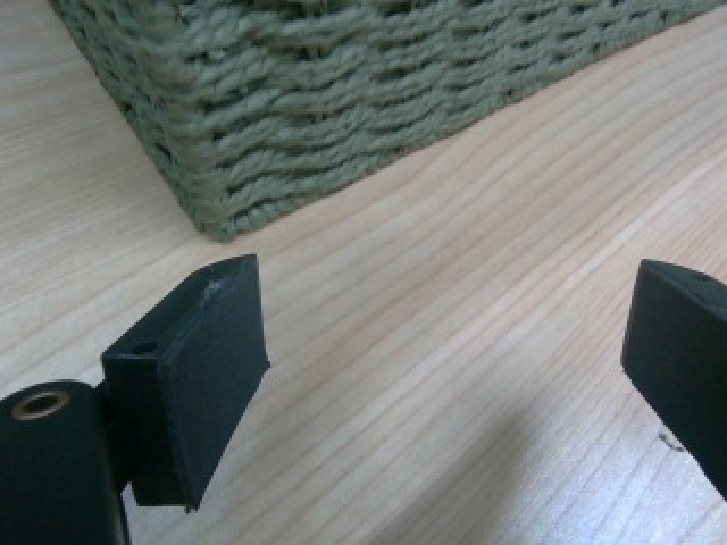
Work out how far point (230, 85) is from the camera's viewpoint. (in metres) roughly 0.103 metres
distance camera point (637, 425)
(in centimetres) roughly 11.8 centimetres
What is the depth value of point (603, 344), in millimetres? roughly 129 millimetres
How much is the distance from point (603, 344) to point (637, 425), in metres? roughly 0.022 metres
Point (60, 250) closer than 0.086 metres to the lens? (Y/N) N
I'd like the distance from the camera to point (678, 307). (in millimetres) roughly 78 millimetres
